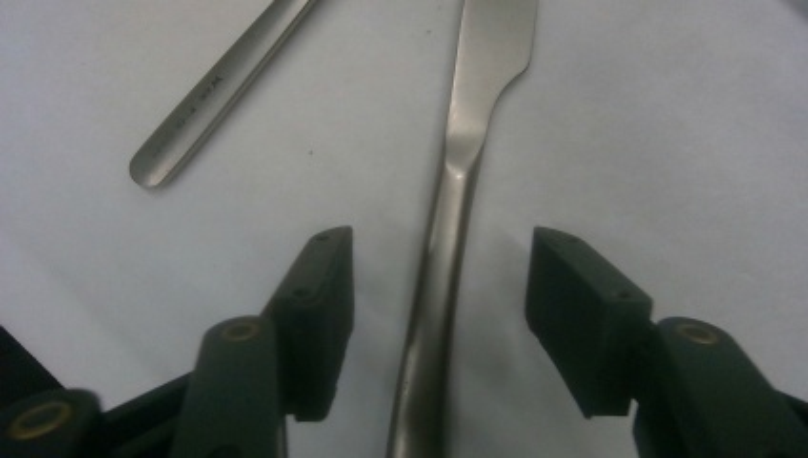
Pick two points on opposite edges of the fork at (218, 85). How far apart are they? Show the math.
Real size: about 1.2 cm
Edges: (205, 74), (236, 100)
Apparent size = sqrt((236 - 205)^2 + (100 - 74)^2) = 40 px
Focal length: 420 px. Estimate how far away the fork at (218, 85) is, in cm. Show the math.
Depth = focal length * real size / apparent size = 420 * 1.2 / 40 = 12.6 cm
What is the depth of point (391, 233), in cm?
11.8
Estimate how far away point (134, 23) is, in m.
0.123
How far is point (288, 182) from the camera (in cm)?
12.0
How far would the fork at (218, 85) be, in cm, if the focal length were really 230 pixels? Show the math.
Depth = focal length * real size / apparent size = 230 * 1.2 / 40 = 6.9 cm
